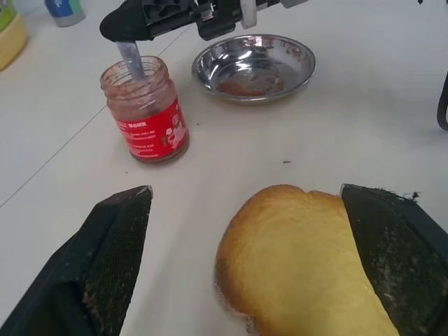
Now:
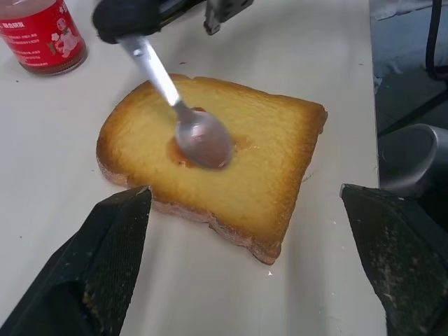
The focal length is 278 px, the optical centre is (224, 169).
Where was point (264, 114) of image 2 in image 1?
hidden
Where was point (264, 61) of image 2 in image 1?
[377, 167]
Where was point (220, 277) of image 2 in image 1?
out of view
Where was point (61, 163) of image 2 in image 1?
[169, 271]
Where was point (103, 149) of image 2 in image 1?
[221, 274]
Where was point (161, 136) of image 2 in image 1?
[282, 267]
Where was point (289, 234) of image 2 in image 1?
out of view
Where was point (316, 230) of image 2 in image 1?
out of view
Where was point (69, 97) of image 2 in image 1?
[174, 190]
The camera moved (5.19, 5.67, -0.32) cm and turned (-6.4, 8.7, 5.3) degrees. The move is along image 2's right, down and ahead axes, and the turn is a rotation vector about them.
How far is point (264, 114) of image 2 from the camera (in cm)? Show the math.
Match in image 1: hidden, so can't triangulate
Estimated depth ≈ 18.0 cm
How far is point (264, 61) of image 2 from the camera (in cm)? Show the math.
Match in image 1: (377, 167)
Lens distortion: small
Corrected for the turn = (377, 167) rotated by (6.4, -8.7, -5.3) degrees = (325, 125)
Shift in y = 125 − 61 = 64 px
Pixels from centre = 125 − 169 = -44 px
Depth = (focal length × move down − pixels from centre × move ahead) ÷ shift = (278 × 5.67 − (-44) × (-0.32)) ÷ 64 = (1576.26 − 14.08) ÷ 64 = 1562.18 ÷ 64 = 24.4 cm
